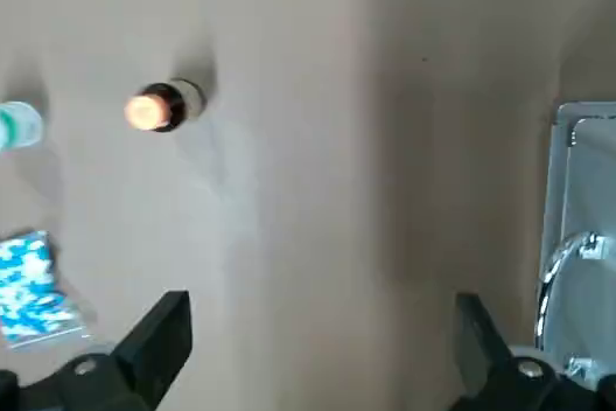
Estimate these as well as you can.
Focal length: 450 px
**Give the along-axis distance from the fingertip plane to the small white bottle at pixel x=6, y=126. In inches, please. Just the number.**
10.3

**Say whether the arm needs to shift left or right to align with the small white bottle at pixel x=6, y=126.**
left

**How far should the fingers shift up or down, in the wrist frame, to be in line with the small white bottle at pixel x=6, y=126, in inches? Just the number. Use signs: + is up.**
1.7

